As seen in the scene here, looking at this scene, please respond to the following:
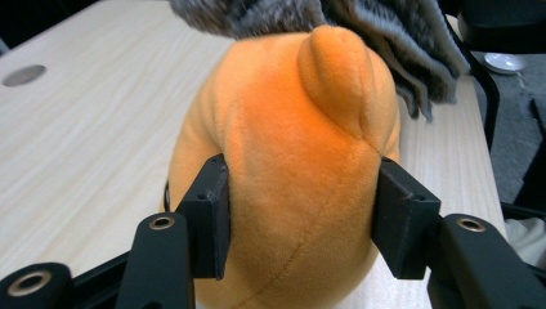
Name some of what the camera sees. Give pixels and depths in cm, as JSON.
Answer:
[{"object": "orange plush toy", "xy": [290, 160], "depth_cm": 8.3}]

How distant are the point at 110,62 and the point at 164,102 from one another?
135mm

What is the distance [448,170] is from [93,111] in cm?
33.6

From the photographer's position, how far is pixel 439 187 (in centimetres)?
19.9

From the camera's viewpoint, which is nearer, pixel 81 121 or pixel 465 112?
pixel 465 112

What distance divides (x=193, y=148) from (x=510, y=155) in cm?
114.9

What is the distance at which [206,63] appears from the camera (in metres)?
0.336

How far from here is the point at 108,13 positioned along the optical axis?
1.541 feet

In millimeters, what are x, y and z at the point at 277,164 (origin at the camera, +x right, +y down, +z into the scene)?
(1, 3, 84)

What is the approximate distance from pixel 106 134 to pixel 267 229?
0.801 feet

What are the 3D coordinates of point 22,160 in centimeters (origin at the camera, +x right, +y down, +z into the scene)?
(-22.9, 0.5, 25.3)

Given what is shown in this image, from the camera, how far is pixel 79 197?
219 mm

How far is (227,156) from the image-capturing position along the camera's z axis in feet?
0.292

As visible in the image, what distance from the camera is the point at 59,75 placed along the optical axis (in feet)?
1.140

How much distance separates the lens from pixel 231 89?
0.093 metres

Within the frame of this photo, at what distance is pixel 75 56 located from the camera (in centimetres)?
37.8

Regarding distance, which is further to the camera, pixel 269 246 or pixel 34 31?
pixel 34 31

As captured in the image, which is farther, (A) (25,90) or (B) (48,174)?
(A) (25,90)
